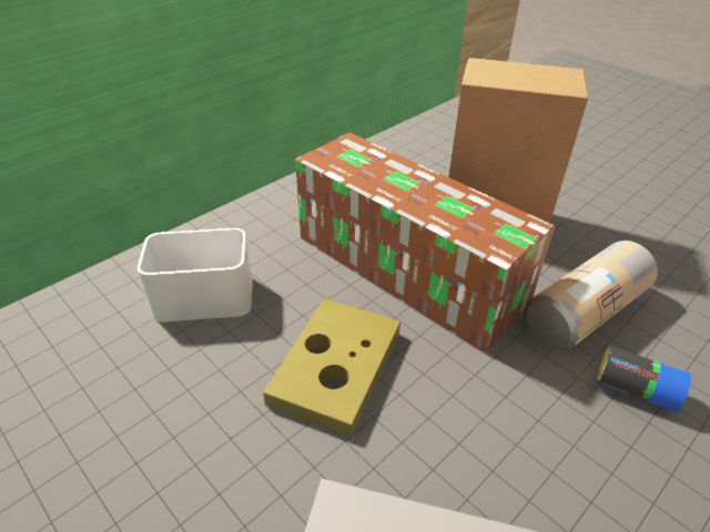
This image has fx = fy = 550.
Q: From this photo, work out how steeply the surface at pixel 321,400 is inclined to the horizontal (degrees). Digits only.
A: 0
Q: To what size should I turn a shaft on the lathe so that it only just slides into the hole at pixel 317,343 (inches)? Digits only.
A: 1
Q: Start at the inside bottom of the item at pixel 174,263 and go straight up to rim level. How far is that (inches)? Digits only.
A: 2
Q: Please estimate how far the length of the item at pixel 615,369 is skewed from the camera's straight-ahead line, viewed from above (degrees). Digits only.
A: 63
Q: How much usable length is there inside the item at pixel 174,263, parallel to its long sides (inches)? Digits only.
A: 3
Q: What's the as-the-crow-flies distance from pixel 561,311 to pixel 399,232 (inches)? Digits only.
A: 6
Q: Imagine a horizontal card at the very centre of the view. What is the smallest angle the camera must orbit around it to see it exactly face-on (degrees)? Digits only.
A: 49
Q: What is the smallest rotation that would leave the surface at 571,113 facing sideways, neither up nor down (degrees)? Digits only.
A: 0
